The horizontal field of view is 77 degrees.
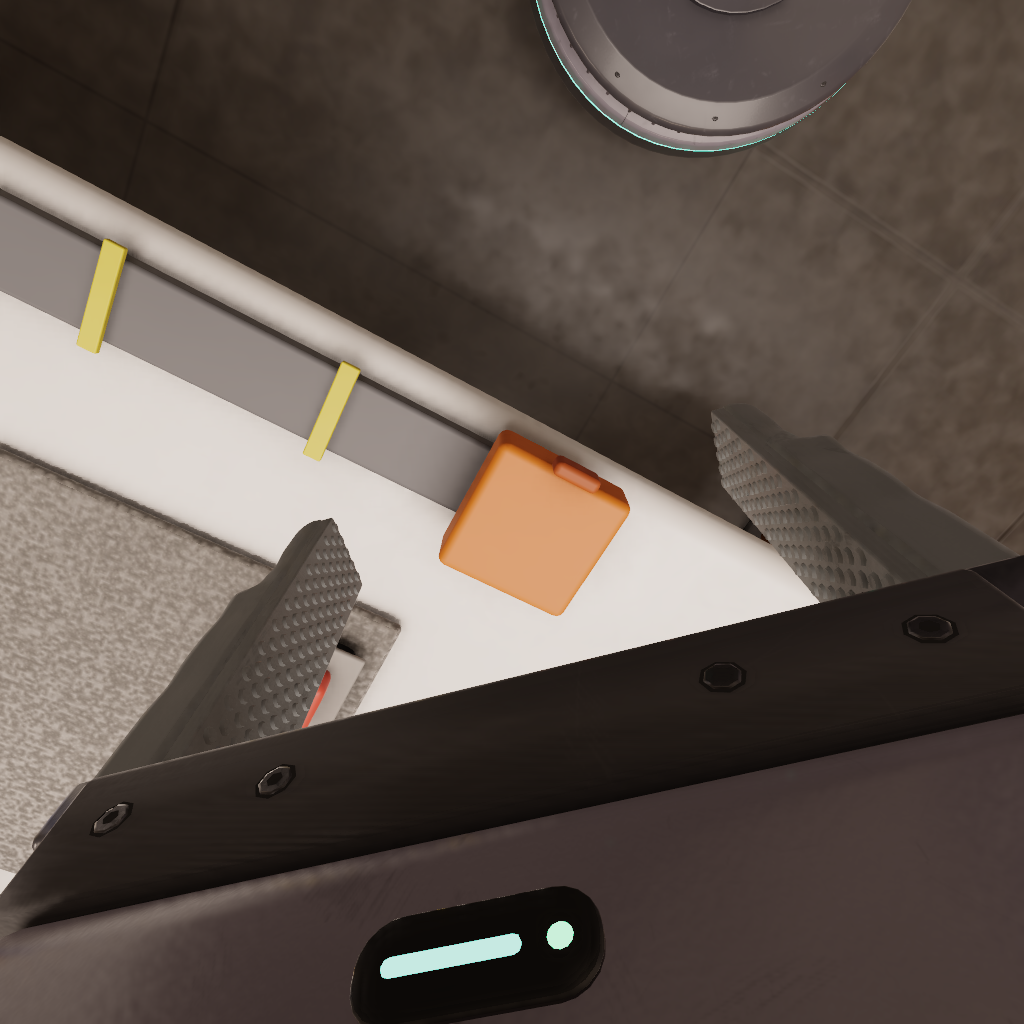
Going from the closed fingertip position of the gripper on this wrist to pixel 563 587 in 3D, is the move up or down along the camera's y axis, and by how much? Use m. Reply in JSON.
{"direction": "down", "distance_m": 0.043}

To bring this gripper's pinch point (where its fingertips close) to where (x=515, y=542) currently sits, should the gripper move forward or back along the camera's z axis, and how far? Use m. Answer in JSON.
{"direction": "forward", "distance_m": 0.144}

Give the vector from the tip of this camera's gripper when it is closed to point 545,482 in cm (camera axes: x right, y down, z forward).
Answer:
(1.2, -1.2, 13.1)

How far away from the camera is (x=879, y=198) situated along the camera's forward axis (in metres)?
0.974

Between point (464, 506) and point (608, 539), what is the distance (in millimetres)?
76

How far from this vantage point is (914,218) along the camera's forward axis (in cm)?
98.5

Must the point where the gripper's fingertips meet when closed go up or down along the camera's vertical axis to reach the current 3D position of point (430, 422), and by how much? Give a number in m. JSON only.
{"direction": "up", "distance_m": 0.045}

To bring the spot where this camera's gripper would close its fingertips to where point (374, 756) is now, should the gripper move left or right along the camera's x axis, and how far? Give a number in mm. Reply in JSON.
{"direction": "left", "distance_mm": 19}

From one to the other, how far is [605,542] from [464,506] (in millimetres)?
75

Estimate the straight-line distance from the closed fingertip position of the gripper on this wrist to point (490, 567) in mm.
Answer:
154

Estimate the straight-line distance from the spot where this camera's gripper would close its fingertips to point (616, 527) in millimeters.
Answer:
150

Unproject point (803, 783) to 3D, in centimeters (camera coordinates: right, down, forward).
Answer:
(2.4, 2.2, 5.2)

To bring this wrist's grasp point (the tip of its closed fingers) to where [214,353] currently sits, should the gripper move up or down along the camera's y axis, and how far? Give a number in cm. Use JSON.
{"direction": "up", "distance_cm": 7.8}

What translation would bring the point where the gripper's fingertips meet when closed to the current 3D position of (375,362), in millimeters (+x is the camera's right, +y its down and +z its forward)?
(-77, -77, 157)

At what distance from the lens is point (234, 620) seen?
0.458ft

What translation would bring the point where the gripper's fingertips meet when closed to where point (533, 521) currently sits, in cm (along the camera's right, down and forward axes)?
(0.7, 0.8, 13.9)

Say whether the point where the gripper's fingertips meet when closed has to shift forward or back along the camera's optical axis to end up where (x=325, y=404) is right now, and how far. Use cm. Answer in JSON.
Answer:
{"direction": "forward", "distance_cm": 14.5}

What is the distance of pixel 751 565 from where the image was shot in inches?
15.36

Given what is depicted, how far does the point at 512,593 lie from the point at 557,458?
0.266 feet

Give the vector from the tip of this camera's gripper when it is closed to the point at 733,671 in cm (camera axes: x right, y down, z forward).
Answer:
(1.9, 1.9, -12.0)
